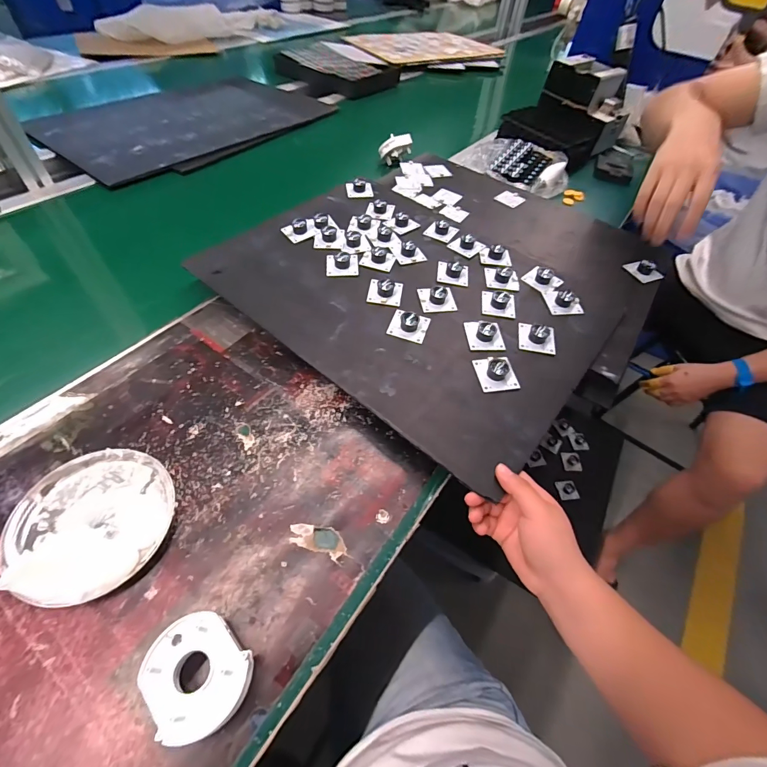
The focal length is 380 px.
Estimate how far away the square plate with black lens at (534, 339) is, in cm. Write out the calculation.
Opposite edges: (518, 339), (554, 339)
True size ~ 4.4 cm
Size in pixels = 554 - 518 = 36 px
Distance from the camera = focal length * true size / size in pixels = 380 * 4.4 / 36 = 46.4 cm
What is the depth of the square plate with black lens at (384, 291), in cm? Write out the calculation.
Opposite edges: (368, 289), (401, 294)
True size ~ 4.3 cm
Size in pixels = sqrt((401 - 368)**2 + (294 - 289)**2) = 33 px
Distance from the camera = focal length * true size / size in pixels = 380 * 4.3 / 33 = 49.5 cm
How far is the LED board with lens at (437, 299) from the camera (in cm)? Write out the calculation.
Opposite edges: (419, 299), (454, 299)
True size ~ 4.5 cm
Size in pixels = 454 - 419 = 35 px
Distance from the camera = focal length * true size / size in pixels = 380 * 4.5 / 35 = 48.9 cm
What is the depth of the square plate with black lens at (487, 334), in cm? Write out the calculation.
Opposite edges: (466, 336), (502, 336)
True size ~ 4.3 cm
Size in pixels = 502 - 466 = 36 px
Distance from the camera = focal length * true size / size in pixels = 380 * 4.3 / 36 = 45.4 cm
